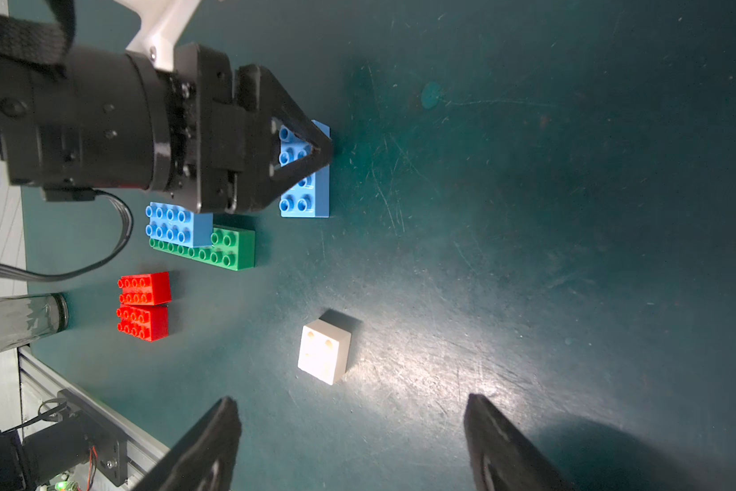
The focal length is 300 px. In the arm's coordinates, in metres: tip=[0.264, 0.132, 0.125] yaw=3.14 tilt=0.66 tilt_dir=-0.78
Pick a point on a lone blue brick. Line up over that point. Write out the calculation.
Lone blue brick: at (316, 200)
Going straight down, the gripper lands at: (429, 326)
Gap right in the image ≈ -0.077 m
Gap up in the image ≈ 0.080 m
Image right, in the arm's axes = (cos(yaw), sin(yaw)) = (cos(3.14), sin(3.14)) = (-1.000, 0.002)
Image up, in the arm's axes = (-sin(yaw), cos(yaw)) = (-0.002, -1.000)
Move = gap right × image right + gap up × image up = -0.077 × (-1.000, 0.002) + 0.080 × (-0.002, -1.000) = (0.077, -0.080) m
New position = tip + move = (0.264, 0.132) + (0.077, -0.080) = (0.341, 0.052) m
Length of the move = √(0.077² + (-0.080)²) = 0.111 m
Lined up before the move (within 0.02 m)? 0.111 ≥ 0.02, so no
